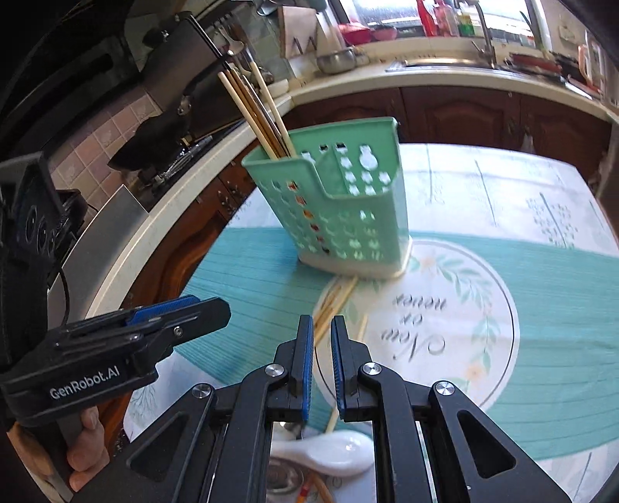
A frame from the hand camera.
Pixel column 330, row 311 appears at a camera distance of 28.2 cm.
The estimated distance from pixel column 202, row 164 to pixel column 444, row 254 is 57.5 cm.
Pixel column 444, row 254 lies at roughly 28.0 cm from the camera.
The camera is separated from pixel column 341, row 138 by 21.1 cm.
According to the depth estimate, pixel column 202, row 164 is 52.1 cm from the camera.
